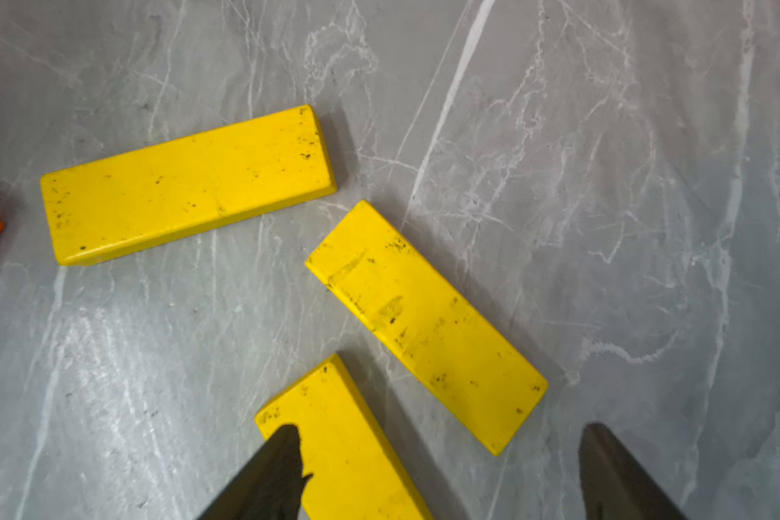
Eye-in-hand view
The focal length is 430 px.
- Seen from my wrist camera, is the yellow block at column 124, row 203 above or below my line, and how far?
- Nudge it 1.0 inches up.
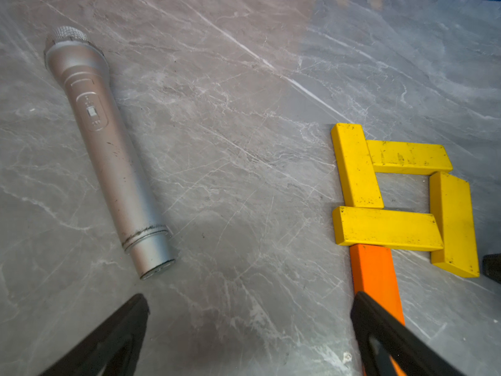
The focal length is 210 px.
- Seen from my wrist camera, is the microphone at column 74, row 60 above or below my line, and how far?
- Nudge it 3.7 inches up.
